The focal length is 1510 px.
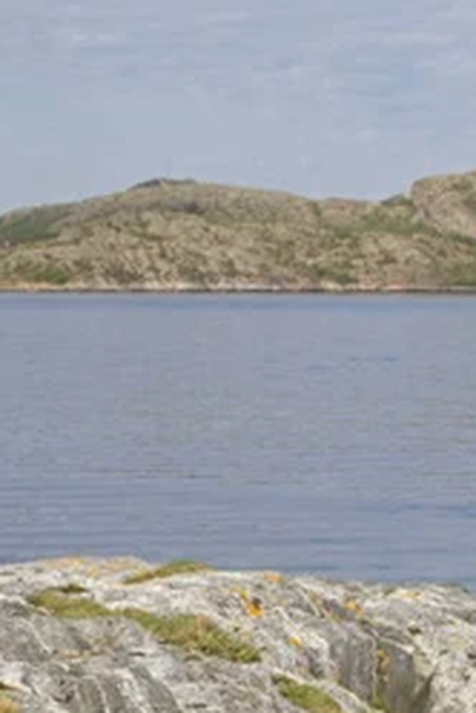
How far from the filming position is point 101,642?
2345 centimetres

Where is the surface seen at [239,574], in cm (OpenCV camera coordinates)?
(2, 414, 2841)

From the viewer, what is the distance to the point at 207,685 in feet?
73.5

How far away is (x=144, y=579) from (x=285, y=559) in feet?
82.6

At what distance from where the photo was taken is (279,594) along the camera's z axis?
27.3 m

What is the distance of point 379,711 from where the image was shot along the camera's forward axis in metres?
24.7

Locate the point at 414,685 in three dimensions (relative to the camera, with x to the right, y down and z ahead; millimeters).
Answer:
(3114, 5829, 26188)

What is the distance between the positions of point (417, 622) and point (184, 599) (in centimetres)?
457

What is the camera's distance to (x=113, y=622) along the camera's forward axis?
24173 millimetres

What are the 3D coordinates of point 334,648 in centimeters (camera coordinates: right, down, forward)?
(165, 505, 2569)

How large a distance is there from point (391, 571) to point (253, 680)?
93.8 ft

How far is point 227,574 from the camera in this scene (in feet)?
92.4

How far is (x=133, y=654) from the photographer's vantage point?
22955 mm

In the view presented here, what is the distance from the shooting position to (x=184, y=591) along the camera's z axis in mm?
26533

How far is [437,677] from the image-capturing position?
26.2 m
